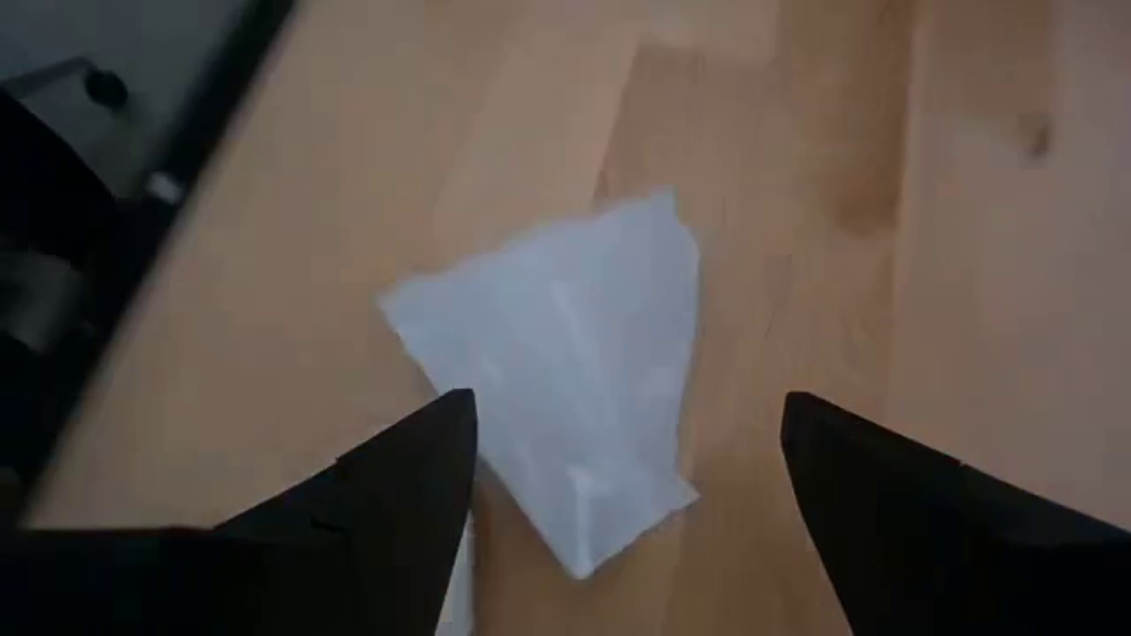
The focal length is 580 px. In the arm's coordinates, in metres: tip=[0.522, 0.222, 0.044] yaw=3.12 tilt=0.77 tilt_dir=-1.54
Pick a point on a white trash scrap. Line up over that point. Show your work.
White trash scrap: pixel (566, 370)
Spot straight below the gripper: (619, 453)
Offset right in the image ≈ -0.013 m
Offset up in the image ≈ 0.022 m
Image right, in the arm's axes = (cos(yaw), sin(yaw)) = (cos(3.12), sin(3.12)) = (-1.000, 0.022)
Image up, in the arm's axes = (-sin(yaw), cos(yaw)) = (-0.022, -1.000)
Move = offset right · image right + offset up · image up = -0.013 · (-1.000, 0.022) + 0.022 · (-0.022, -1.000) = (0.013, -0.022) m
Target = tip + move = (0.522, 0.222) + (0.013, -0.022) = (0.535, 0.200) m
Length of the move = √(0.013² + (-0.022)²) = 0.026 m
Lined up before moving (within 0.02 m)? 0.026 ≥ 0.02, so no
